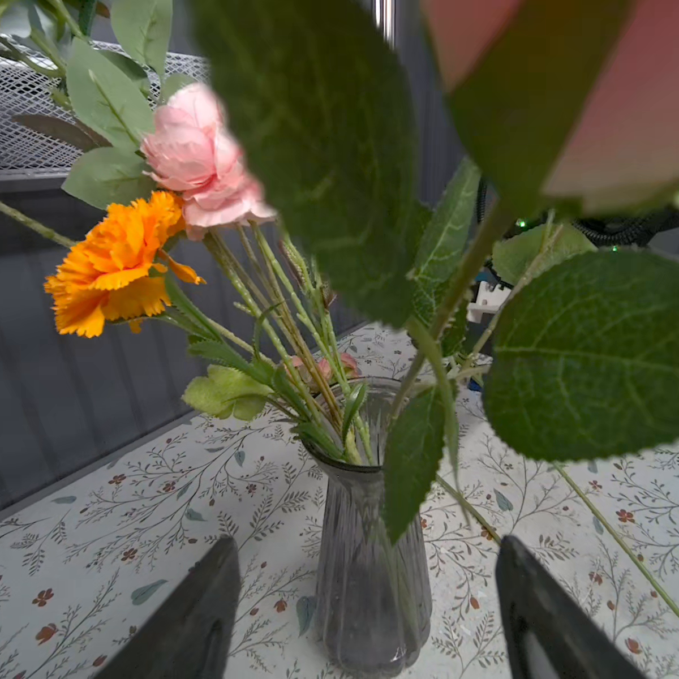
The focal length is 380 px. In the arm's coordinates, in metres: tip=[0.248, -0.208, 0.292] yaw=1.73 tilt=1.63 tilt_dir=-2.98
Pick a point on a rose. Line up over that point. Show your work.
Rose: at (193, 151)
Going straight down, the gripper lands at: (365, 553)
Error right in the picture: about -0.075 m
Error up in the picture: about 0.120 m
Picture right, in the arm's axes = (cos(yaw), sin(yaw)) = (cos(1.73), sin(1.73)) = (-0.159, 0.987)
Picture up, in the arm's axes = (-sin(yaw), cos(yaw)) = (-0.987, -0.159)
Move = error right * picture right + error up * picture up = -0.075 * (-0.159, 0.987) + 0.120 * (-0.987, -0.159) = (-0.107, -0.093) m
Goal = tip + move = (0.248, -0.208) + (-0.107, -0.093) = (0.141, -0.301) m
Length of the move = sqrt((-0.107)^2 + (-0.093)^2) = 0.142 m
Lined up before the move (within 0.02 m)? 0.142 >= 0.02, so no
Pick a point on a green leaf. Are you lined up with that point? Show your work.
Green leaf: at (585, 394)
Going straight down, the gripper lands at: (365, 553)
Error right in the picture: about 0.045 m
Error up in the picture: about -0.001 m
Picture right, in the arm's axes = (cos(yaw), sin(yaw)) = (cos(1.73), sin(1.73)) = (-0.159, 0.987)
Picture up, in the arm's axes = (-sin(yaw), cos(yaw)) = (-0.987, -0.159)
Move = error right * picture right + error up * picture up = 0.045 * (-0.159, 0.987) + (-0.001) * (-0.987, -0.159) = (-0.006, 0.045) m
Goal = tip + move = (0.248, -0.208) + (-0.006, 0.045) = (0.242, -0.163) m
Length of the move = sqrt((-0.006)^2 + 0.045^2) = 0.045 m
Lined up (within 0.02 m)? 0.045 >= 0.02, so no
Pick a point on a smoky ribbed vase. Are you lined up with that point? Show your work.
Smoky ribbed vase: at (374, 600)
Going straight down, the gripper lands at: (365, 553)
Error right in the picture: about 0.000 m
Error up in the picture: about 0.116 m (measured in the arm's xy plane; from this camera angle, the point appears below the landing spot)
Picture right, in the arm's axes = (cos(yaw), sin(yaw)) = (cos(1.73), sin(1.73)) = (-0.159, 0.987)
Picture up, in the arm's axes = (-sin(yaw), cos(yaw)) = (-0.987, -0.159)
Move = error right * picture right + error up * picture up = 0.000 * (-0.159, 0.987) + 0.116 * (-0.987, -0.159) = (-0.114, -0.018) m
Goal = tip + move = (0.248, -0.208) + (-0.114, -0.018) = (0.134, -0.226) m
Length of the move = sqrt((-0.114)^2 + (-0.018)^2) = 0.115 m
Lined up (within 0.02 m)? 0.115 >= 0.02, so no
